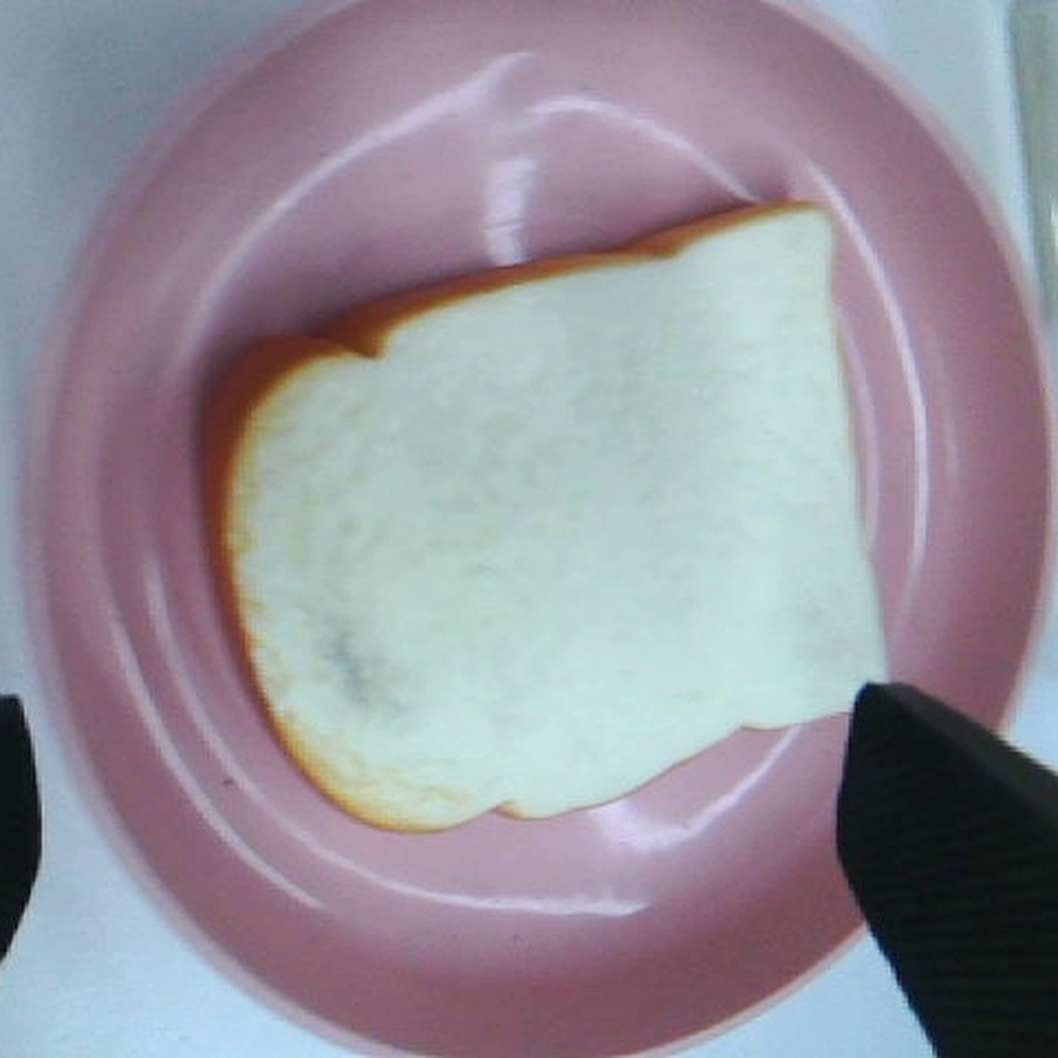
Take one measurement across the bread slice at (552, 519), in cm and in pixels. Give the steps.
Physical span: about 10.3 cm
Edge pixels: (493, 272), (620, 795)
Span in the image = sqrt((620 - 493)^2 + (795 - 272)^2) = 538 px
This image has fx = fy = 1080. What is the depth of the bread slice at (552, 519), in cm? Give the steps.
Distance = focal length * physical span / span in the image = 1080 * 10.3 / 538 = 20.7 cm
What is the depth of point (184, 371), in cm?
19.1
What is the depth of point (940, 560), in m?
0.25
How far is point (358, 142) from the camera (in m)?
0.19
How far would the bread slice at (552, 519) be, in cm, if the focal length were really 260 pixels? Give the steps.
Distance = focal length * physical span / span in the image = 260 * 10.3 / 538 = 5.0 cm
